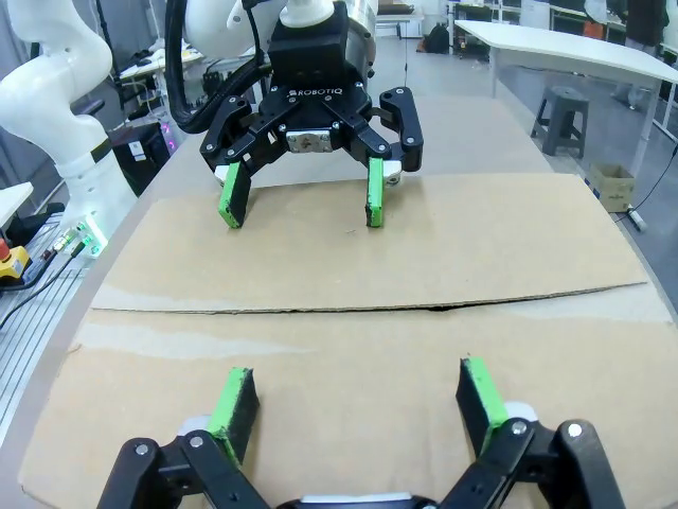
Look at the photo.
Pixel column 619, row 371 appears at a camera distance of 0.128 m.
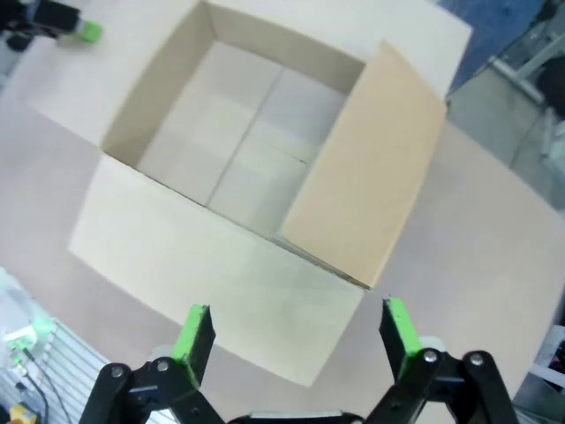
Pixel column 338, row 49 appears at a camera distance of 0.345 m.
